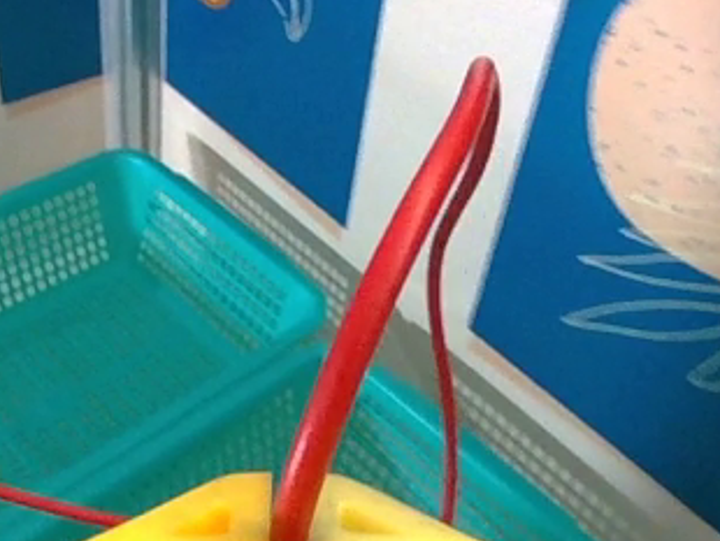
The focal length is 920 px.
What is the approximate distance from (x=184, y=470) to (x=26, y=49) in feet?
1.28

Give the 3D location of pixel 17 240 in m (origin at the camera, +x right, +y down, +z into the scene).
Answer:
(-0.277, -0.024, 0.717)

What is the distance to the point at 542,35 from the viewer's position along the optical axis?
0.49 metres

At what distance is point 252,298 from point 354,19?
235 millimetres

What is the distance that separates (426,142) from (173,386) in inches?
11.19

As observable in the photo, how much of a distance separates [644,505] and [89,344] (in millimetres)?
428

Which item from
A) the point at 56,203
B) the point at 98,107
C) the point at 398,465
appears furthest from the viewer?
the point at 98,107

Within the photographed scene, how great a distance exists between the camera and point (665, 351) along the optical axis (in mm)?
518

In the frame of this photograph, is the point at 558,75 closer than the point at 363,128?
Yes

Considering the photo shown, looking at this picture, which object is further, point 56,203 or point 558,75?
point 56,203

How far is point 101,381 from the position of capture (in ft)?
2.32

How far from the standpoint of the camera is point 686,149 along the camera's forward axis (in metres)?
0.46

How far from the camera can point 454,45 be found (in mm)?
541

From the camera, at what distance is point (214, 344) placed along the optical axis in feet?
2.44

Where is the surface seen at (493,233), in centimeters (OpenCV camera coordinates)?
(8.2, -2.4, 58.0)

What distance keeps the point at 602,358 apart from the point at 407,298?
0.529 feet

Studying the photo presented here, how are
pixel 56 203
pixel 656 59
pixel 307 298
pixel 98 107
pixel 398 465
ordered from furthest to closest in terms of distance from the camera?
pixel 98 107
pixel 56 203
pixel 307 298
pixel 398 465
pixel 656 59

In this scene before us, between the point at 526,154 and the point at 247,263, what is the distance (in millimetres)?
256

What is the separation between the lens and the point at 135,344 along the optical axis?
74.0 cm

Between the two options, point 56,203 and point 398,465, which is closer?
point 398,465

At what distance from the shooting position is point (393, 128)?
610 millimetres

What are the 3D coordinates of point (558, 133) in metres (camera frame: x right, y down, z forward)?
(0.109, -0.076, 0.511)

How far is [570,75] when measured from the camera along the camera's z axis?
48.9 cm
